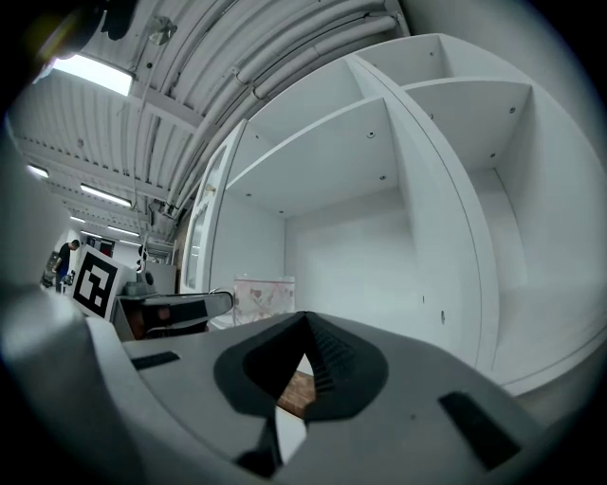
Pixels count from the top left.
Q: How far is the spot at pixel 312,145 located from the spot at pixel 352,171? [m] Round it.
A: About 0.11 m, straight-line.
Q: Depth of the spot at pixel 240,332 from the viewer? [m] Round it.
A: 0.07 m from the camera.
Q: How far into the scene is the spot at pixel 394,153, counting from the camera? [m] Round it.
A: Around 0.22 m.
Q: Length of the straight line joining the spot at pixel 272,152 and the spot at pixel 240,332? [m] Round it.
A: Around 0.28 m.
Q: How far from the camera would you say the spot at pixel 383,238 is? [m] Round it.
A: Looks like 0.32 m.
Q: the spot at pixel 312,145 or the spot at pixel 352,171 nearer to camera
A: Going with the spot at pixel 312,145.
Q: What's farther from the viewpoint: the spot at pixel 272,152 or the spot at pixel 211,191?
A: The spot at pixel 211,191, by depth.
